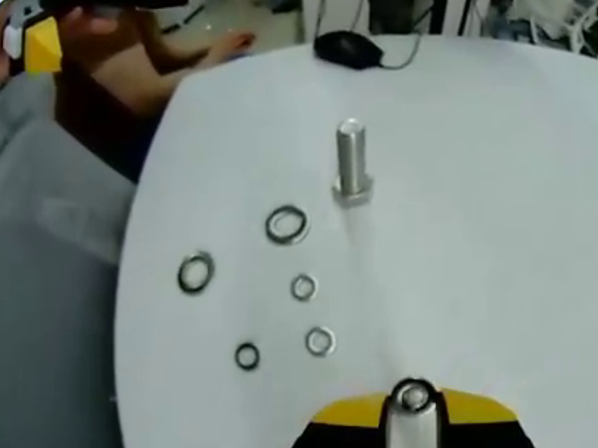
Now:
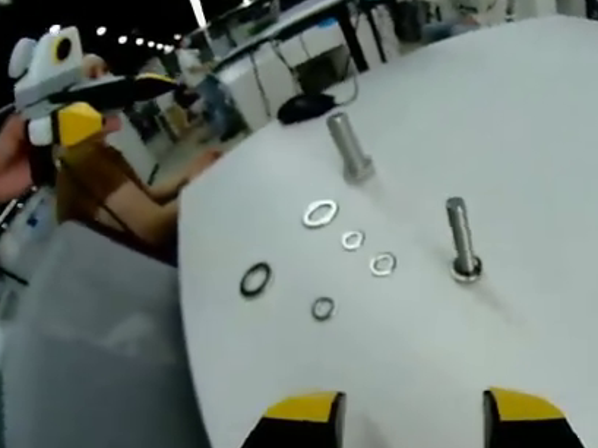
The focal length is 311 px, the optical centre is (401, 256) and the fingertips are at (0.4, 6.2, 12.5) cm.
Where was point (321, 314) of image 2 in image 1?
[244, 362]
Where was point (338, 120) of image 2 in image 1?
[352, 136]
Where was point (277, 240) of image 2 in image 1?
[232, 233]
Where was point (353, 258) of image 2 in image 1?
[296, 311]
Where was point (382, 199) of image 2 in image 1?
[360, 247]
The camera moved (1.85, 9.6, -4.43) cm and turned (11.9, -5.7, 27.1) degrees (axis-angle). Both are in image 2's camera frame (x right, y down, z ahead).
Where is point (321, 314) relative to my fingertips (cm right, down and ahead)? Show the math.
Match in image 1: (244, 362)
Lens distortion: too large to triangulate
Estimated depth ≈ 20.2 cm
Right of the camera ≈ -5.4 cm
Down from the camera ≈ 3.9 cm
Offset = (right, down, depth) - fingertips = (-5.4, 3.9, 20.2) - (0.4, 6.2, 12.5) = (-5.8, -2.3, 7.7) cm
If I closed now, would that point be between the fingertips? no
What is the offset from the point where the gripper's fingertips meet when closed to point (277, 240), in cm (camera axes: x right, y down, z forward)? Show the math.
Match in image 1: (232, 233)
Lens distortion: noticeable, but triangulation still works here
Without the rotation = (232, 233) rotated by (-11.9, 5.7, -27.1) degrees = (287, 367)
Shift in y = 367 - 240 = 127 px
Pixels from centre = 367 - 256 = 111 px
Depth = (focal length · move down - pixels from centre · move ahead) / shift = (311 · 9.6 - 111 · (-4.43)) / 127 = (2985.6 - (-491.73)) / 127 = 3477.33 / 127 = 27.4 cm
Right of the camera ≈ -11.6 cm
Down from the camera ≈ -1.4 cm
Offset = (right, down, depth) - fingertips = (-11.6, -1.4, 27.4) - (0.4, 6.2, 12.5) = (-12.0, -7.6, 14.9) cm
If I closed now, would that point be between the fingertips? no
